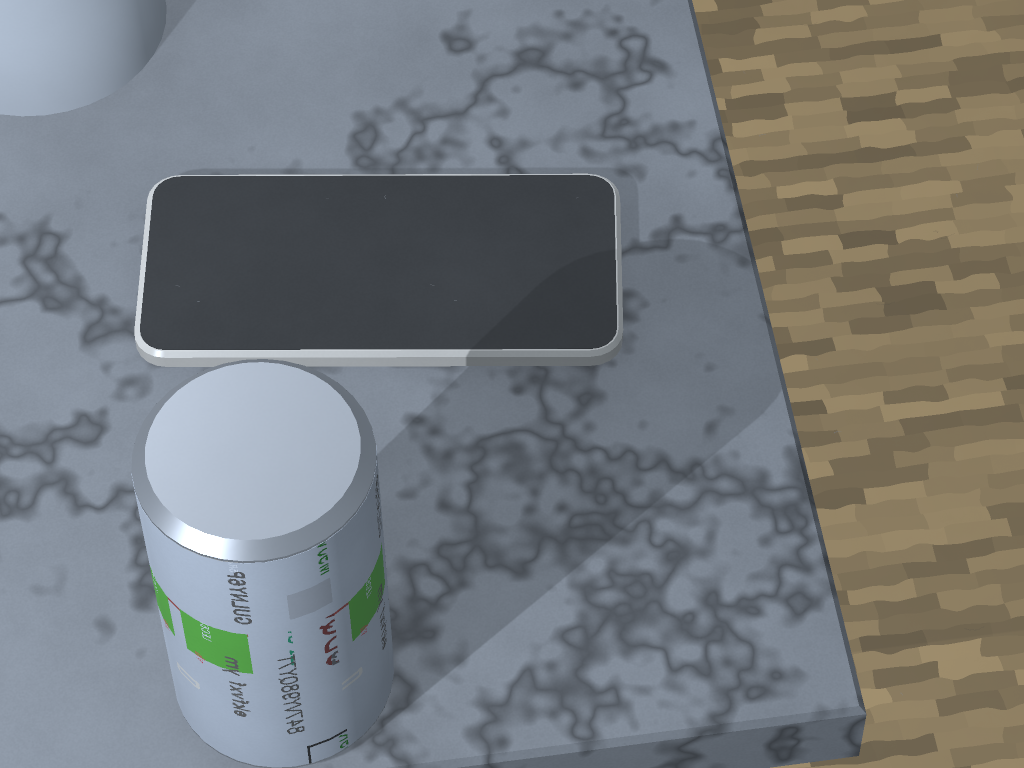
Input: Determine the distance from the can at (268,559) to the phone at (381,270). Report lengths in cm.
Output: ~21.4cm
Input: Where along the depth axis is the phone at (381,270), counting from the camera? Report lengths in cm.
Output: ~96.6cm
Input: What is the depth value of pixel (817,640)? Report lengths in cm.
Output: ~89.1cm
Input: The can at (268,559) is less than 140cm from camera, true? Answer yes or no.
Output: Yes
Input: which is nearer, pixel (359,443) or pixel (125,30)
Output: Pixel (359,443)
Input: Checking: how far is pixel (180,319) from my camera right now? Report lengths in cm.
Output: ~95.5cm
